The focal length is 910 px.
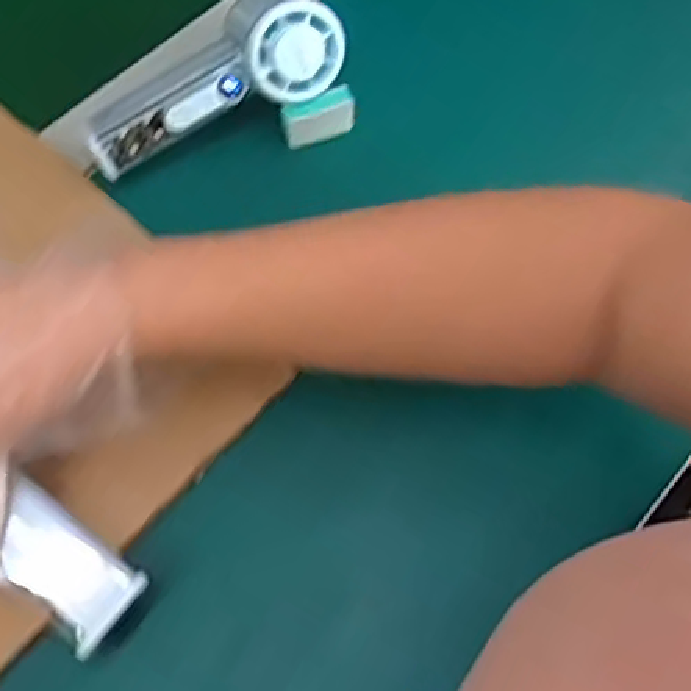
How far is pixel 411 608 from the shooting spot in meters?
0.491

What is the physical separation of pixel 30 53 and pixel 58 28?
0.064m

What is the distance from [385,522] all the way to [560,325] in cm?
17.4

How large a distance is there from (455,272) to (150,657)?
25.0 cm

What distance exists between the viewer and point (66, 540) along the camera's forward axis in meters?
0.408

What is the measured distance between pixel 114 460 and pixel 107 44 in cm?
93.5

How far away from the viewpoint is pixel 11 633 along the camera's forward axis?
443 mm

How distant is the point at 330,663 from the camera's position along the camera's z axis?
1.593 ft

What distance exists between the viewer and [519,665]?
0.296 m

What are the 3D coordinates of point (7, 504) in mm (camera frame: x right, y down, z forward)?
(-142, 65, 396)

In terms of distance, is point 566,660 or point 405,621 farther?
point 405,621

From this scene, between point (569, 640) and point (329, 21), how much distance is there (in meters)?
0.338

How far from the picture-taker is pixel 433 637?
1.605 ft

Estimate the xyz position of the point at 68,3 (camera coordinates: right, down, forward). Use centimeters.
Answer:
(-37.5, -46.1, 118.2)

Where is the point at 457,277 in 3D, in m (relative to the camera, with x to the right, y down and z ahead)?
(0.045, -0.028, 0.366)

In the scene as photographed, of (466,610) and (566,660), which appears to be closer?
(566,660)

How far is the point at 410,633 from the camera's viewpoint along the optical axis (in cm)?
49.0

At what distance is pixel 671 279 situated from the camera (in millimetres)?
348

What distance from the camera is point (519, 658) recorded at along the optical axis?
11.75 inches

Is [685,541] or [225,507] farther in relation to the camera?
[225,507]

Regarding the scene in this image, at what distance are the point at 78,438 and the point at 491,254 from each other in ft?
0.587
